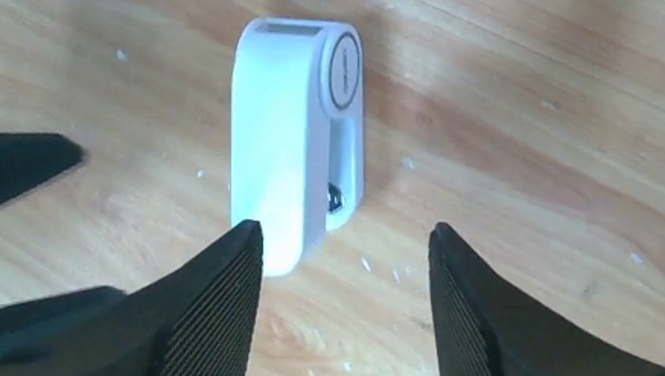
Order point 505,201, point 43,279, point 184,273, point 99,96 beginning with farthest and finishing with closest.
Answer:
point 43,279 > point 99,96 > point 505,201 > point 184,273

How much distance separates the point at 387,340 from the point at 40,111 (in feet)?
0.50

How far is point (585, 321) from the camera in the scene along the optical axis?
193 mm

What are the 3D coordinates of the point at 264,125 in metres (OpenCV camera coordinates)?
(-0.017, -0.016, 0.168)

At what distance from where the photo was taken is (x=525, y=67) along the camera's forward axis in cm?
16.9

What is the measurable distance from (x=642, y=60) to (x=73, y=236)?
218mm

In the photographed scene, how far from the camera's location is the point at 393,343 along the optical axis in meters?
0.23

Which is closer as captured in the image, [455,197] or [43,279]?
[455,197]

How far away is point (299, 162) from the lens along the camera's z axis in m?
0.17

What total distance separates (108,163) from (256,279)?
0.12 m

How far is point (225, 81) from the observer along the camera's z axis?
0.21m

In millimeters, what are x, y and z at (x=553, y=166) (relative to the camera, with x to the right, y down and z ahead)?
(61, -6, 177)

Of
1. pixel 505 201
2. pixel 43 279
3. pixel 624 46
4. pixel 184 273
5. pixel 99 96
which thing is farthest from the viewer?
pixel 43 279

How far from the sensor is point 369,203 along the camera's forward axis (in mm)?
206

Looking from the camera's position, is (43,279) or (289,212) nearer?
(289,212)

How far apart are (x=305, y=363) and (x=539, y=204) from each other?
0.363 feet

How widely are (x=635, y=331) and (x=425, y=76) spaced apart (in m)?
0.10

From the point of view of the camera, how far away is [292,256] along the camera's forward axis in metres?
0.17

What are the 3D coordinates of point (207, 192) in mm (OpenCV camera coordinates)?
(-43, 1, 231)

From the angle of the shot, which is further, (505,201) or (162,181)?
(162,181)

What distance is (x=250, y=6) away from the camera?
0.637 feet

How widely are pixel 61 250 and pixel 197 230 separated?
0.07m

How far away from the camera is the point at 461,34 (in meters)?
0.17
